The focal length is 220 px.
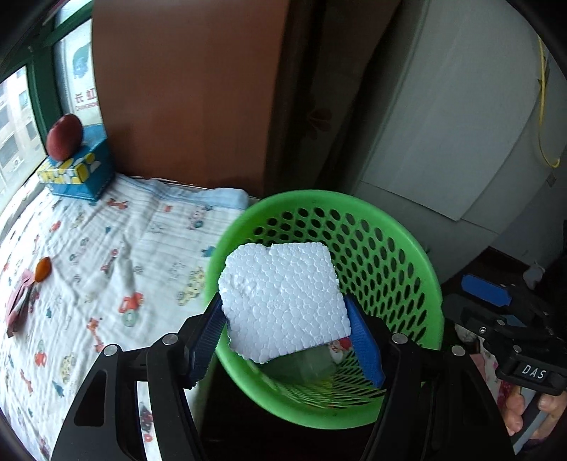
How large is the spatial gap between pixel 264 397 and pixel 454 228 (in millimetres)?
743

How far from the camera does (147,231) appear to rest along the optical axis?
0.264 m

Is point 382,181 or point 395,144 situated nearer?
point 395,144

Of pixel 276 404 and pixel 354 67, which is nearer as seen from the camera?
pixel 276 404

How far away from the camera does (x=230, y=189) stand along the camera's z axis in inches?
11.90

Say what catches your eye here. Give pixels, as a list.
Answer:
- printed sheet [88, 255]
- blue box [80, 174]
- green mesh trash basket [396, 255]
- pink wrapper [17, 304]
- red apple [64, 136]

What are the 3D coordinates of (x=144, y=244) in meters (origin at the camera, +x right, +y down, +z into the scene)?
(-0.188, 0.004, 0.252)

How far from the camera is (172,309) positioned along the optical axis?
0.209 metres

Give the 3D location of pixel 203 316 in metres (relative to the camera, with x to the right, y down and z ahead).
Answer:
(-0.037, 0.035, 0.091)

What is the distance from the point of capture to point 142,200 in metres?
0.293

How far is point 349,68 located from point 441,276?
90.9 cm

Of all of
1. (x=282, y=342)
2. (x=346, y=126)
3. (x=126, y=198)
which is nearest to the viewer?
(x=282, y=342)

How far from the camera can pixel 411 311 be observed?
0.242 metres

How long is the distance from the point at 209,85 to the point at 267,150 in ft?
0.369

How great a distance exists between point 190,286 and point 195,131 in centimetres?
19.9

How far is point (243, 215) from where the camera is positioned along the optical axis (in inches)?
9.19

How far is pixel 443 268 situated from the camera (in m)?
0.742

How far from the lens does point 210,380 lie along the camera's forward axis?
0.592 feet
